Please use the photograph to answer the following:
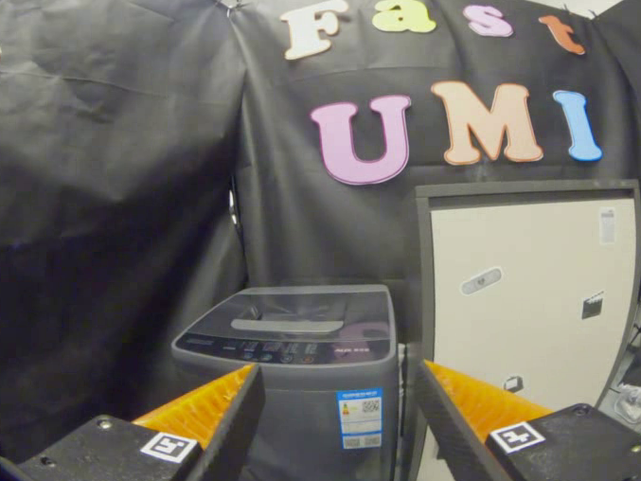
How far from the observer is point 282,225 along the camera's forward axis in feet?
2.578

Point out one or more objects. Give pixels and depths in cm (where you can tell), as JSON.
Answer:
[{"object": "washing machine", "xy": [296, 381]}, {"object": "sticker", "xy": [361, 418]}, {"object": "black cloth wall", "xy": [88, 172], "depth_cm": 42.2}]

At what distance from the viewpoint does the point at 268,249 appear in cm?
79.1

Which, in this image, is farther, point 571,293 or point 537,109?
point 537,109

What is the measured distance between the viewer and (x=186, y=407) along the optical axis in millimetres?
98

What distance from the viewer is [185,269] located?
0.704m

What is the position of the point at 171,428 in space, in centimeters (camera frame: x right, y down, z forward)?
(-5.5, 7.6, 8.1)

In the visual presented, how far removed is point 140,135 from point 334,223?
51.6 cm

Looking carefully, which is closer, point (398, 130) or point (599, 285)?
point (599, 285)

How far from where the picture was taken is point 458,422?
0.082m

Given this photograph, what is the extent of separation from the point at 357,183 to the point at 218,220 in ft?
1.247

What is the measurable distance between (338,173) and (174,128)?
42.4cm

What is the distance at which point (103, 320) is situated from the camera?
47.9cm

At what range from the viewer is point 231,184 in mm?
823

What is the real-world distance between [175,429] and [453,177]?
30.45 inches

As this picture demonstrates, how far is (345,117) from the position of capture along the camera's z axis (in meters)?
0.736

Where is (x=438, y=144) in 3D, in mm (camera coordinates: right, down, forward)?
(290, -275, 697)

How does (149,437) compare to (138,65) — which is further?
(138,65)
